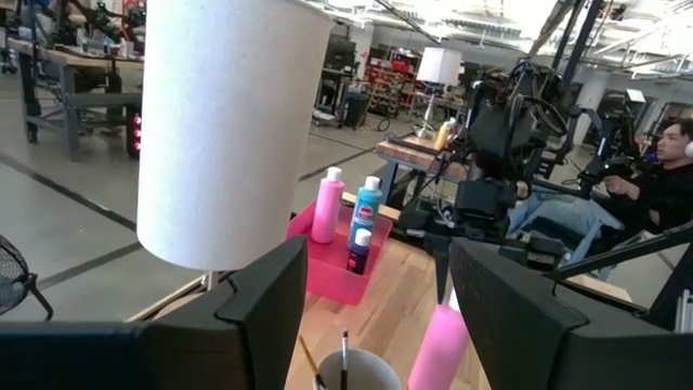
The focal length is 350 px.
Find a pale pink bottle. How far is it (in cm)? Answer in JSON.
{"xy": [328, 204], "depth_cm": 70.9}
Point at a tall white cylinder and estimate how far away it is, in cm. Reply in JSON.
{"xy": [236, 49], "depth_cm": 26.3}
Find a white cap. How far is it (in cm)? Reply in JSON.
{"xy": [362, 238], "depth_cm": 62.5}
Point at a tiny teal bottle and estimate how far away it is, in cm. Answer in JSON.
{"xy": [369, 195], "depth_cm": 70.6}
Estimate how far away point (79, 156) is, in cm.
316.1
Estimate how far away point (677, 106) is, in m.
4.277
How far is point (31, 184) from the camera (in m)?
2.520
